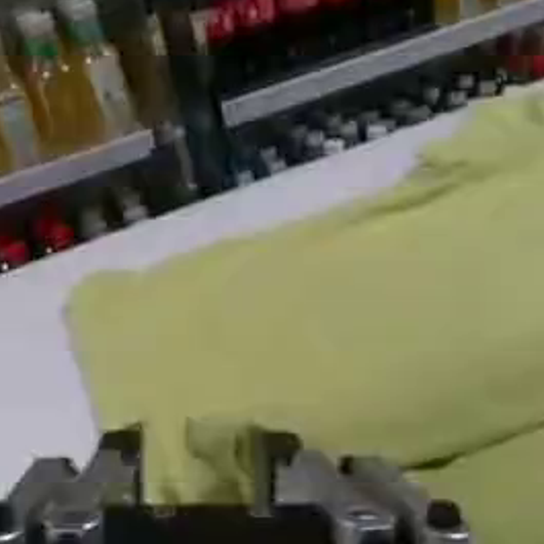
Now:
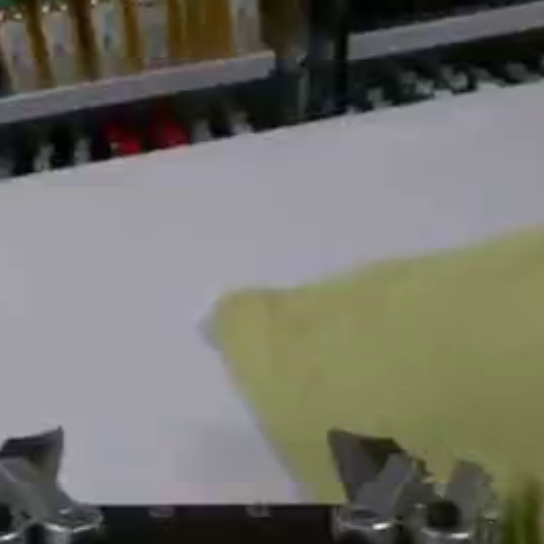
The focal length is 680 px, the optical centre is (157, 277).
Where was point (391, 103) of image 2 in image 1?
[285, 161]
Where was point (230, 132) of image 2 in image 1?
[125, 219]
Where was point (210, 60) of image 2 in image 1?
[85, 149]
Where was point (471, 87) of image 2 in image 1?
[361, 132]
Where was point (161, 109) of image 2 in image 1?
[47, 206]
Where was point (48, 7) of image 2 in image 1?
out of view
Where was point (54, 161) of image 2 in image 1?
out of view
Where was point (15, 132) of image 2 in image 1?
out of view
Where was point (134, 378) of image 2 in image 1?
out of view
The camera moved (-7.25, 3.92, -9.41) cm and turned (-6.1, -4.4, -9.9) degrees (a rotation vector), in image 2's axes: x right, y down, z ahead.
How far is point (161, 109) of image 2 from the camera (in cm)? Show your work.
Same point in image 1: (47, 206)
Lens distortion: small
Corrected for the turn = (47, 206) rotated by (6.1, 4.4, 9.9) degrees = (119, 119)
Parallax in x = 119 - 161 = -42 px
Pixels from centre = 119 - 157 = -38 px
Depth = (focal length × move right - pixels from centre × move ahead) / parallax = (680 × (-7.25) - (-38) × (-9.41)) / (-42) = (-4930 - 357.58) / (-42) = -5287.58 / (-42) = 125.9 cm
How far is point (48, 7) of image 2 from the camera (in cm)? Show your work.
Same point in image 1: out of view, so can't triangulate
Depth by eye ≈ 102.0 cm
